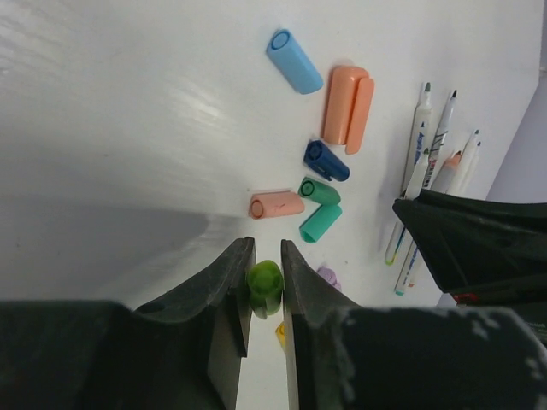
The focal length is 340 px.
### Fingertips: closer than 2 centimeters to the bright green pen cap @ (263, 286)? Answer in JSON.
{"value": false}

